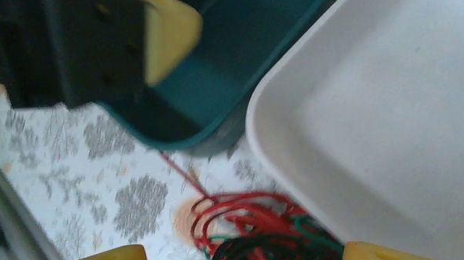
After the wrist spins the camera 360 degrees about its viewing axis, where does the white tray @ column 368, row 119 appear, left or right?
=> Right
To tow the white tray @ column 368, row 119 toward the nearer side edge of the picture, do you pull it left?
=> No
